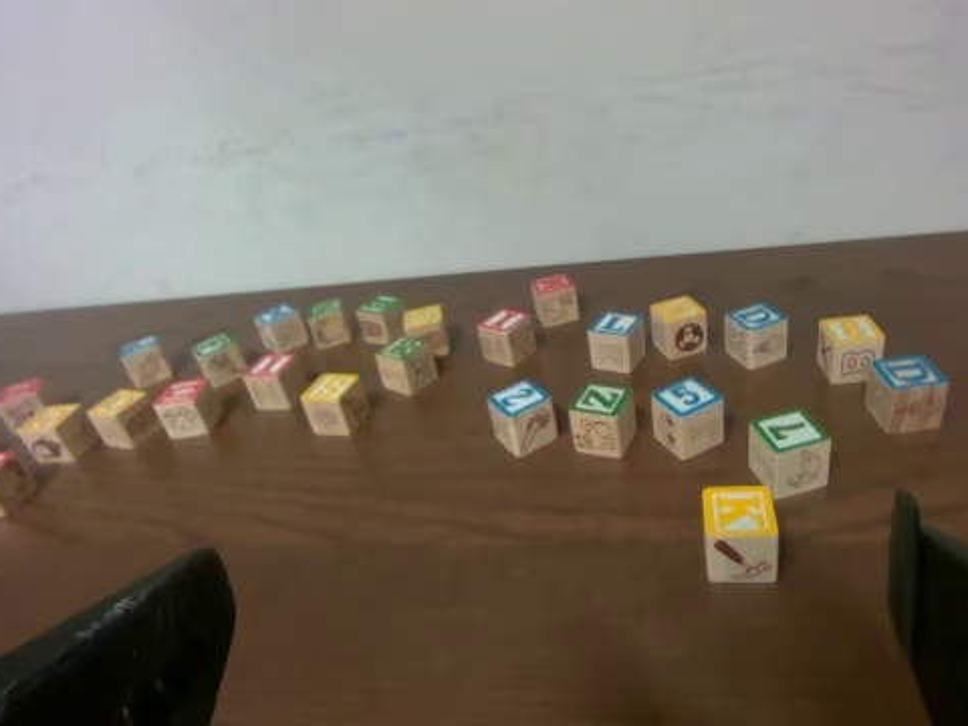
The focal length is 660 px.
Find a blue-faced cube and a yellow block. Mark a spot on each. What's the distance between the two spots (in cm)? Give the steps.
Blue-faced cube: at (908, 382), depth ≈ 34.9 cm
Yellow block: at (739, 511), depth ≈ 29.0 cm
Difference in the image plane ≈ 12.2 cm
Depth difference = 34.9 − 29.0 = 5.9 cm
Straight-line distance = √(difference in the image plane² + depth difference²) = √(12.2² + 5.9²) = 13.6 cm
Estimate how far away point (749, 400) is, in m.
0.406
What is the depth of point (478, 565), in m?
0.325
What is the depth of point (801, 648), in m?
0.262
